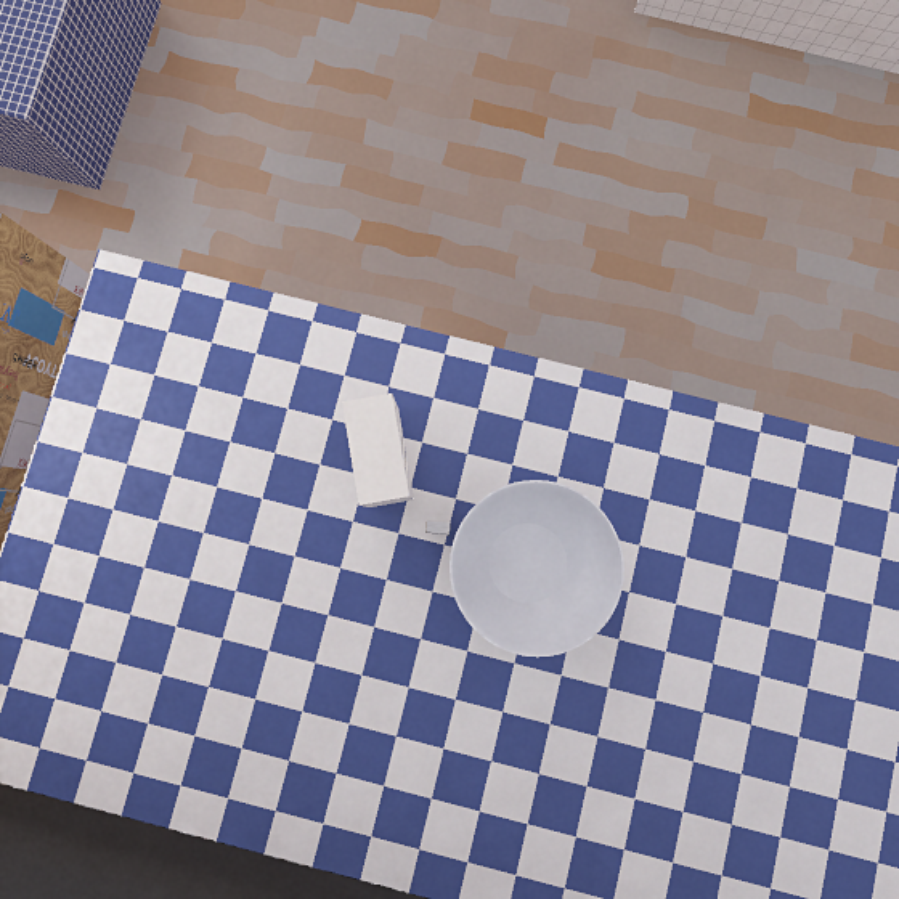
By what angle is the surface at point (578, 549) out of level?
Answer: 39 deg
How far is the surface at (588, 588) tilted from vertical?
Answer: 42 deg
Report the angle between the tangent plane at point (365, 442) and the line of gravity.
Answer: 90 deg
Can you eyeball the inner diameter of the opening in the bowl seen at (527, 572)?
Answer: 17.3cm
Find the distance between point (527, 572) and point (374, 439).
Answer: 23.2cm
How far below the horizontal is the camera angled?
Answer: 84 deg
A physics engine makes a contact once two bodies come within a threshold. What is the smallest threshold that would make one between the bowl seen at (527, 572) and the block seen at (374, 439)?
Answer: 5.9cm
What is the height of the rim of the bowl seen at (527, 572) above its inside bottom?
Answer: 7.6cm
